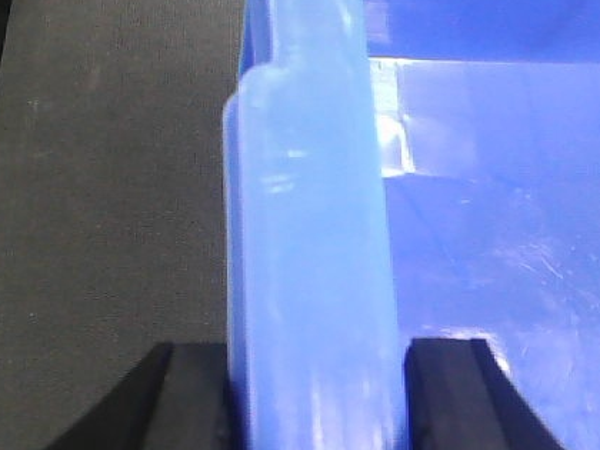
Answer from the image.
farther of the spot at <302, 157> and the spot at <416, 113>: The spot at <416, 113>
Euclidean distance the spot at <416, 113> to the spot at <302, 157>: 23.1 cm
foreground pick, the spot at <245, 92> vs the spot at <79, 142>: The spot at <245, 92>
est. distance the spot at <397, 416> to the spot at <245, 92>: 4.5 cm
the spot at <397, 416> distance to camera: 8.5 cm
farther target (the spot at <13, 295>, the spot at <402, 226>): The spot at <13, 295>
